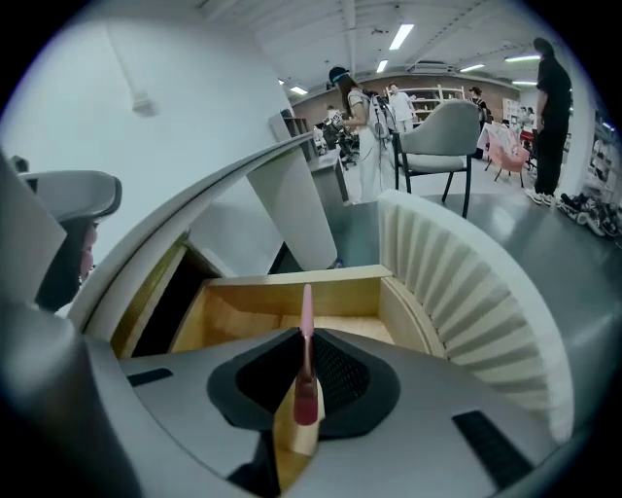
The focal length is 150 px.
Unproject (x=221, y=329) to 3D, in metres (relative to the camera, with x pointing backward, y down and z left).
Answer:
(-0.226, 0.129, 0.154)

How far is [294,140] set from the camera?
40.9cm

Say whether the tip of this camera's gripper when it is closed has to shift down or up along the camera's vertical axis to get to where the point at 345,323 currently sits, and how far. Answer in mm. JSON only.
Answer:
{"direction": "down", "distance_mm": 40}

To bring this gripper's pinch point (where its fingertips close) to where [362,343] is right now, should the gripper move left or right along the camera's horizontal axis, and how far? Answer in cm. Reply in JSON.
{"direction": "right", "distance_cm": 3.8}

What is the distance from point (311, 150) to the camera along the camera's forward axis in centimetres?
162.8

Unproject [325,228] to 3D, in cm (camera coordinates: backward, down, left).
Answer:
(-83.0, -16.3, -9.9)

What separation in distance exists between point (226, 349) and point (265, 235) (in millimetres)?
1027

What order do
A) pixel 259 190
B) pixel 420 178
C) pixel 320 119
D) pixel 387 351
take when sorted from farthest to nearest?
pixel 320 119 → pixel 420 178 → pixel 259 190 → pixel 387 351

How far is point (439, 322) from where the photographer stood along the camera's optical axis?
0.234ft

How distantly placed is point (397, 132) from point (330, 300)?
98.6cm

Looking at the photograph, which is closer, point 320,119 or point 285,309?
point 285,309

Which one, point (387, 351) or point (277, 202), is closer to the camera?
point (387, 351)

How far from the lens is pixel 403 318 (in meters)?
0.106

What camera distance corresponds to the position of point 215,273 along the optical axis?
220 mm

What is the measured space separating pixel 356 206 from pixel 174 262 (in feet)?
4.971

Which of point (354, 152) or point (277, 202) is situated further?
point (354, 152)

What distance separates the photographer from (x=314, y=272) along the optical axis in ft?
0.506

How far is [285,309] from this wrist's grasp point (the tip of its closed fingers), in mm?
116

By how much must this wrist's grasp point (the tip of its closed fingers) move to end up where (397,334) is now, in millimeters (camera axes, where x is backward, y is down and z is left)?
(-27, 30, -102)

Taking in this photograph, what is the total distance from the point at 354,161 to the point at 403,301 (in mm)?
4151

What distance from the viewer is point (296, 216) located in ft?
2.292

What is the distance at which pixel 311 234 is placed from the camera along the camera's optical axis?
0.786 m

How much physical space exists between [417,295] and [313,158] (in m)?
2.069

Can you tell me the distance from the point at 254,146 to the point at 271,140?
12.21 inches

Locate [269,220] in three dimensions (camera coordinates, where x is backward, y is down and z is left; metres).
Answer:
(-1.081, -0.275, 0.288)

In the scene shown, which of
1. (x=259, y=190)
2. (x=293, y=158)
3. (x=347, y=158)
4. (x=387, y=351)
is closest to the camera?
(x=387, y=351)

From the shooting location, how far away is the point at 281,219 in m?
0.713
